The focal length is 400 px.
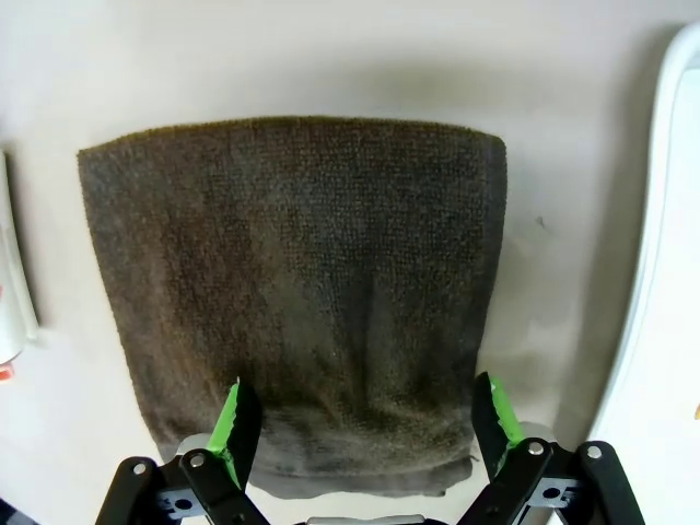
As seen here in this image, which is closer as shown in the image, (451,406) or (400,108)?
(400,108)

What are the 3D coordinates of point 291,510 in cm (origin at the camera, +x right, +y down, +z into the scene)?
(-3.3, 13.5, 19.4)

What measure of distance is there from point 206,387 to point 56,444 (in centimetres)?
19.8

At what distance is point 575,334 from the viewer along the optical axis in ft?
0.447

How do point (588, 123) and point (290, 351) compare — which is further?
point (290, 351)

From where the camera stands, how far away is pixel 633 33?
0.097 metres

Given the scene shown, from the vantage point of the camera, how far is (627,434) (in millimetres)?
145

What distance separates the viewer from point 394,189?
11.9 centimetres

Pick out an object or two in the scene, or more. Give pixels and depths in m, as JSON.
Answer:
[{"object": "cloth", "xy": [296, 284], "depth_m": 0.132}]

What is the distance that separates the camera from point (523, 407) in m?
0.150

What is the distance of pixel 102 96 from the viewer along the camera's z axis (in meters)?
0.133

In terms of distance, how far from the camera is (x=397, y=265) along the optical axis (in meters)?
0.126

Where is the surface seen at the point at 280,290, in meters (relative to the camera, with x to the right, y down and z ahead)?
(-0.024, 0.007, 0.135)

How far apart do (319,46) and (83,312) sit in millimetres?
166

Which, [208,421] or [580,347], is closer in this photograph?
[580,347]

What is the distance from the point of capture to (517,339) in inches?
5.54

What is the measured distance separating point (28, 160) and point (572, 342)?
0.857 feet

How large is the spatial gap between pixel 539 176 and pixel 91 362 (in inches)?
9.00
